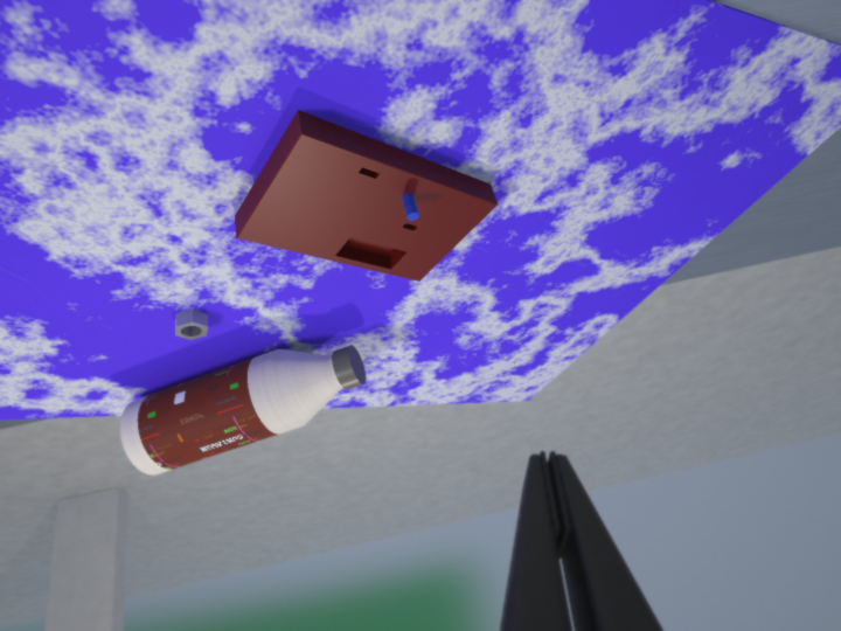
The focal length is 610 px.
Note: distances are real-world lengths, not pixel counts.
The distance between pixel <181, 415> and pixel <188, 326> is 7.2 cm.
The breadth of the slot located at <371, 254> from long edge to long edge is 1.8 cm.
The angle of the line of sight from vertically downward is 60°.
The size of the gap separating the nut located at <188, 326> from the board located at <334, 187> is 9.2 cm.
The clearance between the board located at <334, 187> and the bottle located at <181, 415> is 7.8 cm.
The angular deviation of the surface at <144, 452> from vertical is 49°.
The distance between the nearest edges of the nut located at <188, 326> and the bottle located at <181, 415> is 4.3 cm.
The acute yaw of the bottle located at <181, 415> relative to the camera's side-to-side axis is 18°.
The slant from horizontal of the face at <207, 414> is 64°.
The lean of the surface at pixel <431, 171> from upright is 0°.
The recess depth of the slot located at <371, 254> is 1.0 cm.
